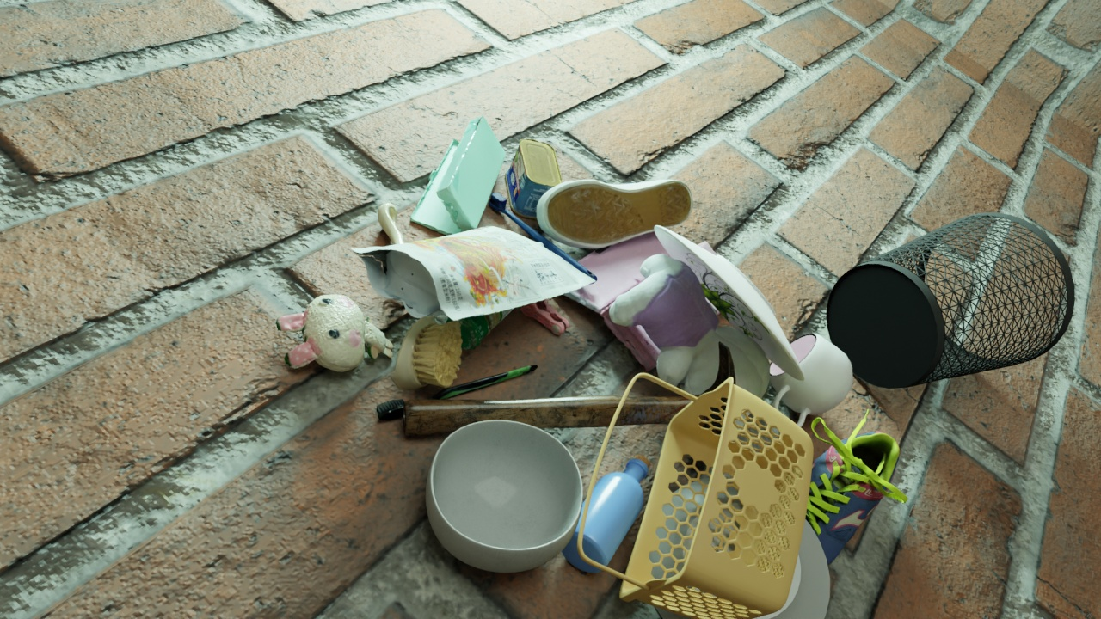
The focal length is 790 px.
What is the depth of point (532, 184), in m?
1.006
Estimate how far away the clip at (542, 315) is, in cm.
89.0
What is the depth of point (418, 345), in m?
0.794
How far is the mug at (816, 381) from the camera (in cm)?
92.2
